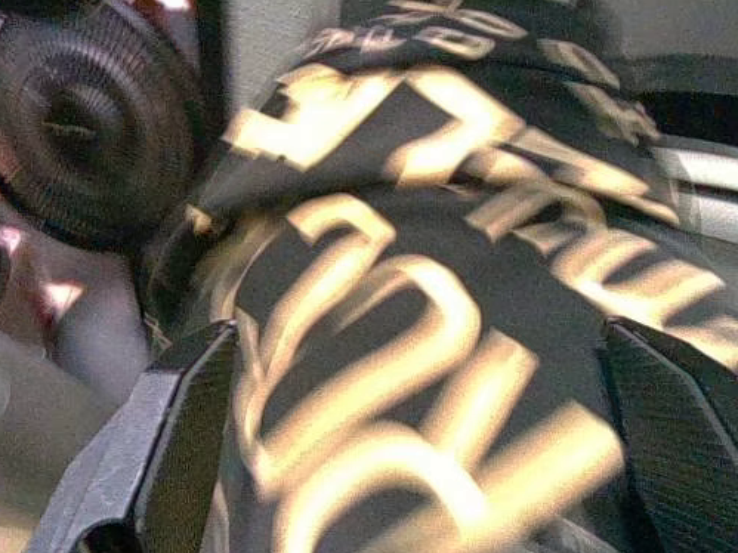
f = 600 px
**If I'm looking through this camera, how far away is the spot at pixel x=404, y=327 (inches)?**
4.8 inches.

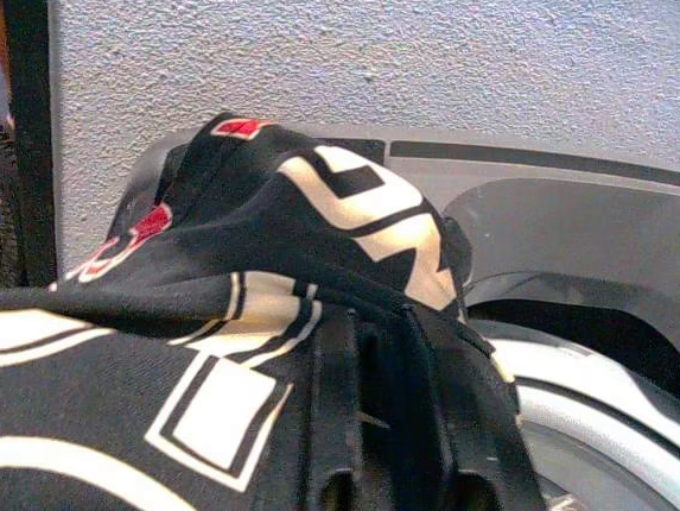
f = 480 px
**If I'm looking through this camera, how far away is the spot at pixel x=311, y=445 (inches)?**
2.8 inches.

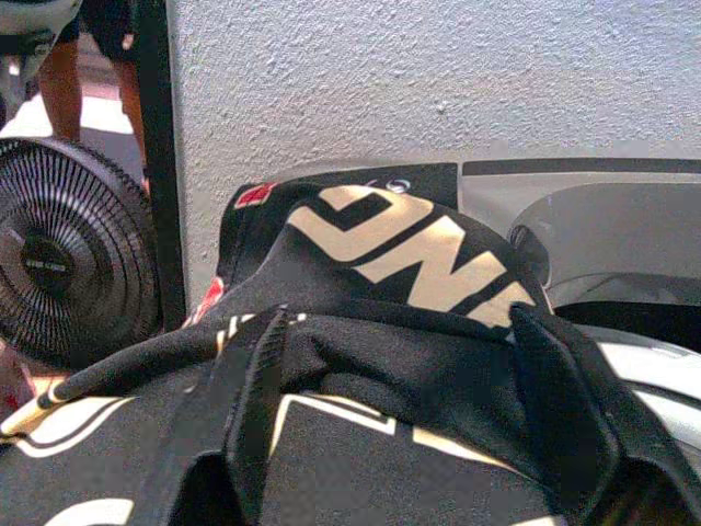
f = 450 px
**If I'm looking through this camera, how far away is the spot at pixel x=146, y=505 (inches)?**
2.4 inches.

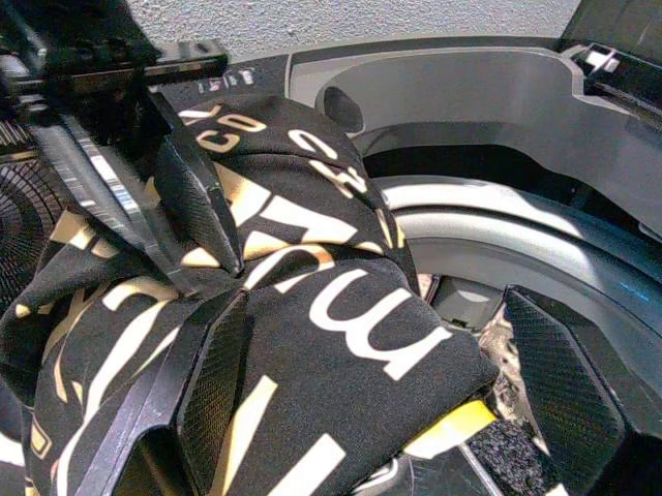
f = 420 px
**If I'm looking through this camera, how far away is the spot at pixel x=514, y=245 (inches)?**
16.1 inches.

